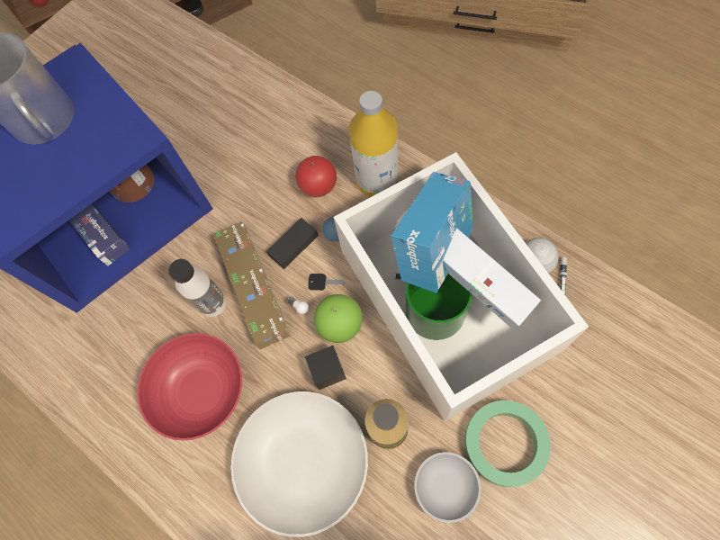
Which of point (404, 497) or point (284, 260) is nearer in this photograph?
point (404, 497)

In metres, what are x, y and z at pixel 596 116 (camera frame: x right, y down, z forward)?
(0.861, -0.559, 2.076)

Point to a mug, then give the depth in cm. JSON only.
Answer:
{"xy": [437, 309], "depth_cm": 84.6}

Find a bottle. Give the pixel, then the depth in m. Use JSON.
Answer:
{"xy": [387, 424], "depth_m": 0.667}

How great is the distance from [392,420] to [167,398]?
351mm

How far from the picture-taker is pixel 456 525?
2.431 feet

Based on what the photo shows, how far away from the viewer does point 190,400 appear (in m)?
0.823

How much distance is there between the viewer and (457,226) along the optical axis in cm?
74.0

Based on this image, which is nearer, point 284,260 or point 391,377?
point 391,377

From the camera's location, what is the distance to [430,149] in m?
2.072

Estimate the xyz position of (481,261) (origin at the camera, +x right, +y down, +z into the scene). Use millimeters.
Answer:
(157, -11, 732)

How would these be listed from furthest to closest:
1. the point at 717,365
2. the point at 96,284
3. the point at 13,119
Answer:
the point at 96,284, the point at 717,365, the point at 13,119

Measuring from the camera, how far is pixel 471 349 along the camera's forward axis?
2.702ft

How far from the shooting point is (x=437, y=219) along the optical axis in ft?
2.294

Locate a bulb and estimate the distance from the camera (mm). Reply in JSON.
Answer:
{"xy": [298, 305], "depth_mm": 850}

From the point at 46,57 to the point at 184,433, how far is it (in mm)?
796

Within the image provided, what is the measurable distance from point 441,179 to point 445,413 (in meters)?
0.304

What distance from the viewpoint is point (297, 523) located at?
29.01 inches

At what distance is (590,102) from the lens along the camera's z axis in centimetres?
210.1

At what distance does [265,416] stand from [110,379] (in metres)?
0.251
